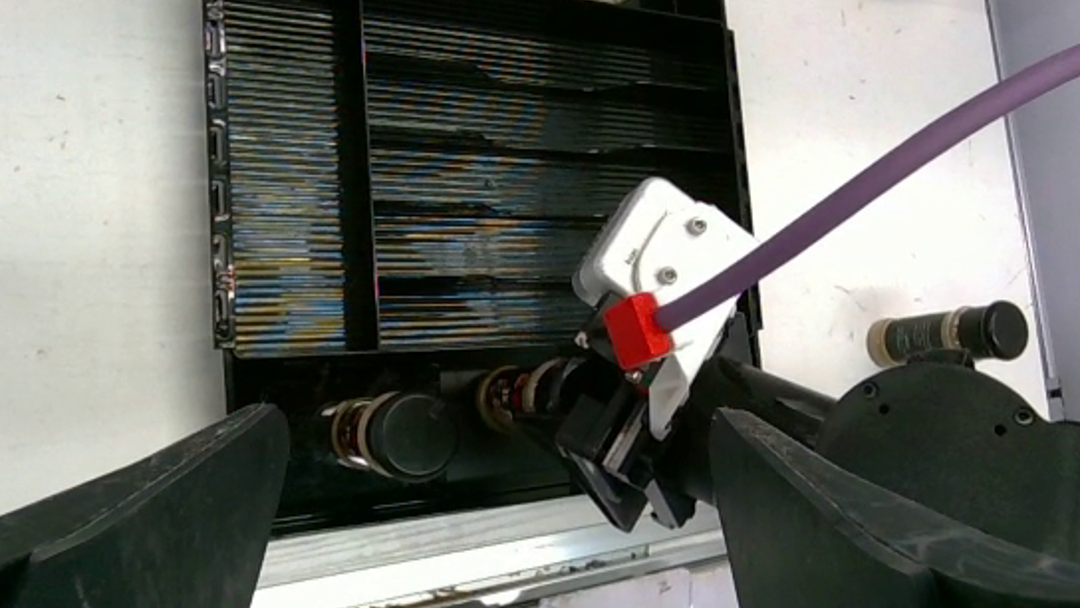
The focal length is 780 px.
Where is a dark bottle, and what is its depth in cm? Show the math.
Pixel: (936, 336)
Edge pixels: (867, 347), (1027, 327)
Size in pixels = √((1027 - 867)² + (347 - 327)²) = 161 px
True size ≈ 11.0 cm
Distance from the camera = focal length · true size / size in pixels = 780 · 11.0 / 161 = 53.3 cm
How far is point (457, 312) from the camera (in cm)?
46.7
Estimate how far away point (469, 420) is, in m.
0.464
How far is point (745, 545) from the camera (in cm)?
12.6
